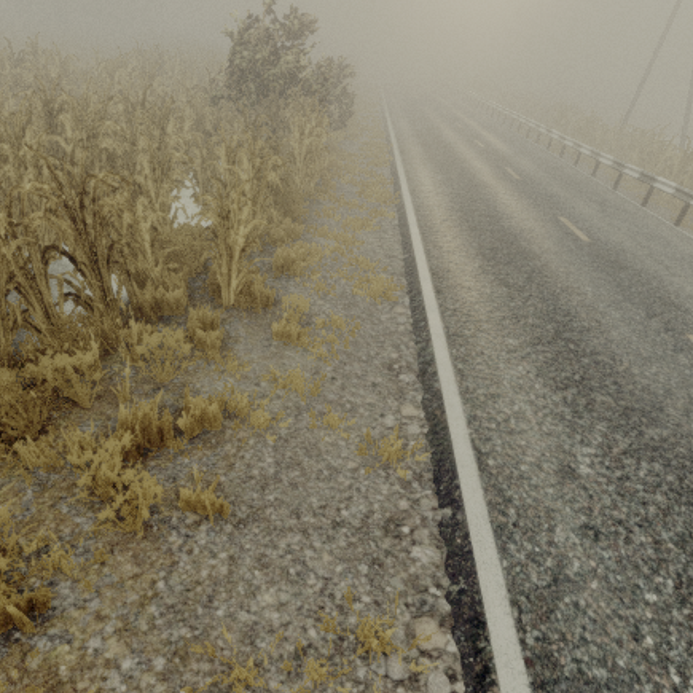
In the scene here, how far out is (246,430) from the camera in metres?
4.48

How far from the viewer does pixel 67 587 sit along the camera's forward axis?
2950mm

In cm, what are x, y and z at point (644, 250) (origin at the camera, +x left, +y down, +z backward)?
(-610, -194, -1107)

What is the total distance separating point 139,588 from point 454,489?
2452mm

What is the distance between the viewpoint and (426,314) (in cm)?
692

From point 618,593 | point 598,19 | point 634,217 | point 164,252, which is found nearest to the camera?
point 618,593

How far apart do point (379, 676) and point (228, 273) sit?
4737 millimetres

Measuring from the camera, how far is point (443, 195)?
42.5 ft

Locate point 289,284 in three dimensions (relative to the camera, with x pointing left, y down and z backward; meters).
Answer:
(0.85, -0.88, -7.39)

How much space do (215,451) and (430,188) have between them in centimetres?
1092

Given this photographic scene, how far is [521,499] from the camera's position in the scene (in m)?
4.09

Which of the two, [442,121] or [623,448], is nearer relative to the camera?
[623,448]

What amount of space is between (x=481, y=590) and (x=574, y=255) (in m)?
8.08

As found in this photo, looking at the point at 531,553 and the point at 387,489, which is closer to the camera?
the point at 531,553

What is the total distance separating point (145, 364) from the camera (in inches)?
185

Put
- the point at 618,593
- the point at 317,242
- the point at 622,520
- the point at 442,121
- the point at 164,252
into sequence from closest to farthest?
the point at 618,593 → the point at 622,520 → the point at 164,252 → the point at 317,242 → the point at 442,121

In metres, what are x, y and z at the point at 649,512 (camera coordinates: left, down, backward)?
(-2.39, 1.33, -4.14)

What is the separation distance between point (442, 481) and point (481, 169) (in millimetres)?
14419

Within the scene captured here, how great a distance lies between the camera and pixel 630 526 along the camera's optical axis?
398 cm

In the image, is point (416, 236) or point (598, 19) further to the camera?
point (598, 19)

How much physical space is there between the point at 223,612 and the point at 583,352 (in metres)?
5.24

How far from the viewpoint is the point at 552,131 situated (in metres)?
24.5

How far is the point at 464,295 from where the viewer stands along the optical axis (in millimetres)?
7582
